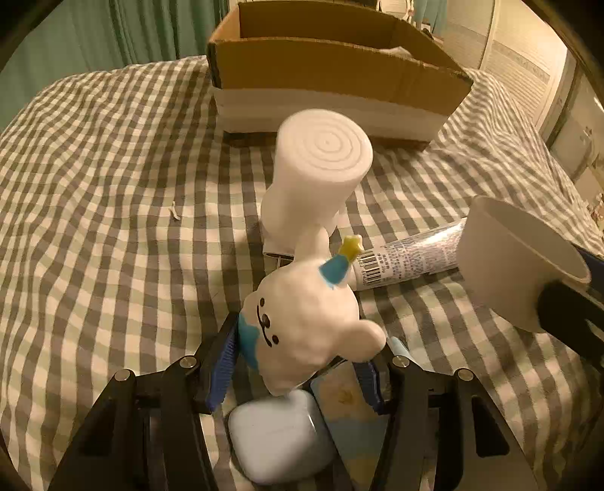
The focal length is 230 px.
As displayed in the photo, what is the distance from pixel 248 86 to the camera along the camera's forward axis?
130 millimetres

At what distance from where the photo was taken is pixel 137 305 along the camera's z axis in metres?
0.112

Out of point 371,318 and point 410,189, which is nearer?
point 371,318

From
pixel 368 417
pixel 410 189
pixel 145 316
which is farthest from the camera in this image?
pixel 410 189

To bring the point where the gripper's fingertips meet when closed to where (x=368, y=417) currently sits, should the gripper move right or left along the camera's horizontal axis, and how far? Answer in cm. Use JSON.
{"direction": "right", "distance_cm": 3.5}

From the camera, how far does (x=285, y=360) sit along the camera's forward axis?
79mm

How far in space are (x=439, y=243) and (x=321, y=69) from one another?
0.464 feet

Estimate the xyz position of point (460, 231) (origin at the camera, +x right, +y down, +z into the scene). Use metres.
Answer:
(0.118, -0.019, 0.131)

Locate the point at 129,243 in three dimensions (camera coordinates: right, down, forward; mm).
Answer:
(-114, -11, 134)

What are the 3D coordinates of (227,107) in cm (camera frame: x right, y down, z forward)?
(-5.0, -11.7, 14.8)

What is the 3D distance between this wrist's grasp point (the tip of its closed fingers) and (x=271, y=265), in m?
0.035

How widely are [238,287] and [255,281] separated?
11 millimetres

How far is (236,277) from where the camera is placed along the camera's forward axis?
5.36 inches

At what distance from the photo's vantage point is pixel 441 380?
6.5 cm

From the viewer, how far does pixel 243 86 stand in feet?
0.425

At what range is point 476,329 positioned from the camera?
0.325ft

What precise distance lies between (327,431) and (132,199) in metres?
0.205

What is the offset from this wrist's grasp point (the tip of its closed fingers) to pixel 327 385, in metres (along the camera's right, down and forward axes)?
(0.018, 0.029, -0.027)

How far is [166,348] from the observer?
0.356 feet

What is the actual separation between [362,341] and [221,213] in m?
0.124

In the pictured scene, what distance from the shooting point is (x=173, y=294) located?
0.126m

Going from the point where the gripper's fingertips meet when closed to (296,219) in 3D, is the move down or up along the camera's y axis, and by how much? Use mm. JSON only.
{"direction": "up", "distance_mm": 51}

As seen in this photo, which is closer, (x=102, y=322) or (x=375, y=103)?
(x=102, y=322)

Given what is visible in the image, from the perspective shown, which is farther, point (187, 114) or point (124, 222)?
point (187, 114)

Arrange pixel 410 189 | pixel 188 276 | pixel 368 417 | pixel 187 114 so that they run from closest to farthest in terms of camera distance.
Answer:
pixel 368 417 → pixel 188 276 → pixel 410 189 → pixel 187 114

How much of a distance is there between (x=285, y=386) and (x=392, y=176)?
0.566 feet

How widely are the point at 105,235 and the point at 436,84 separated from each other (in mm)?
279
